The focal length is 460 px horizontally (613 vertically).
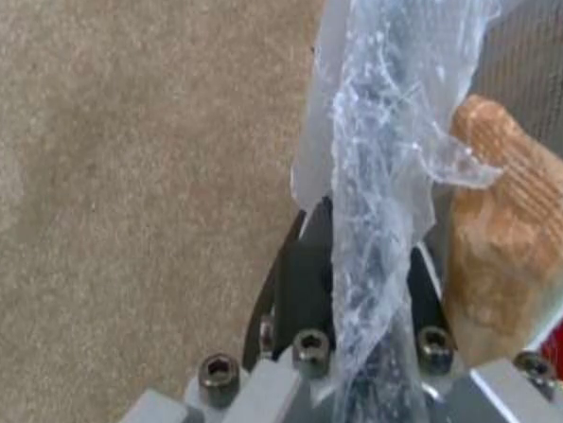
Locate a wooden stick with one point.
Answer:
(507, 224)

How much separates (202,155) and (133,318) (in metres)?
0.122

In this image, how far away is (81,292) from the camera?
35.1cm

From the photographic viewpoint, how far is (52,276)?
13.75 inches

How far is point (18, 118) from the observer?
1.252 ft

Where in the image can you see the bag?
[385,104]

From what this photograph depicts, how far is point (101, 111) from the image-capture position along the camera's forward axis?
0.401 metres

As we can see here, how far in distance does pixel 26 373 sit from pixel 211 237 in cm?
15.4

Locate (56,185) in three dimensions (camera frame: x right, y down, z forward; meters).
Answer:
(-0.179, -0.016, 0.372)

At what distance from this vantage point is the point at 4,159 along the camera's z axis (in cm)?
36.8

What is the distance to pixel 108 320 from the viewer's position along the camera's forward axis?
0.350 meters

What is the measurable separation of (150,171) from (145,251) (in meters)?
0.054

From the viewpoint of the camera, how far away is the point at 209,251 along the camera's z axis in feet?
1.267

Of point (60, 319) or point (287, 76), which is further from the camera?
point (287, 76)

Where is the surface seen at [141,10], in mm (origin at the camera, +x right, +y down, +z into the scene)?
(-131, -141, 443)

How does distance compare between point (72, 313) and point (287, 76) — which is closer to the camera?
point (72, 313)

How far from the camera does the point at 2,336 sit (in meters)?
0.328

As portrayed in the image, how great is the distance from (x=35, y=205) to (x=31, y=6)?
0.478 ft
